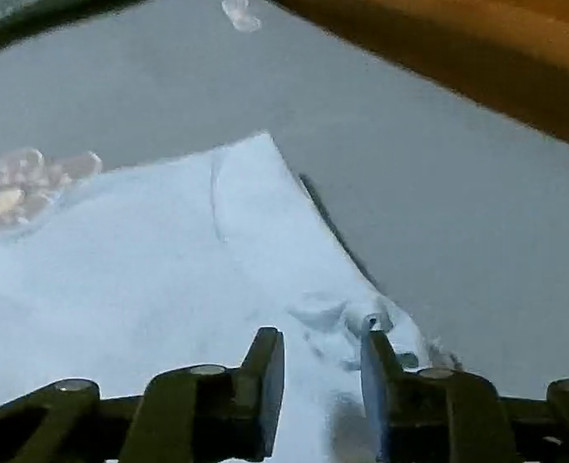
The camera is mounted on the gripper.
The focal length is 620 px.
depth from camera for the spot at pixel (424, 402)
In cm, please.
about 9.8 centimeters

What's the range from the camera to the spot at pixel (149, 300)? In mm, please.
about 254 millimeters

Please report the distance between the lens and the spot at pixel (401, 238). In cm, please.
about 28.6 centimeters

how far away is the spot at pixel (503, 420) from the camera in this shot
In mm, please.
about 83 millimeters

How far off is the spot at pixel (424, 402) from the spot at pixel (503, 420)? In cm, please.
about 1.7 centimeters

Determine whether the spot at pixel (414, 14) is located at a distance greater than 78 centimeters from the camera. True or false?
false

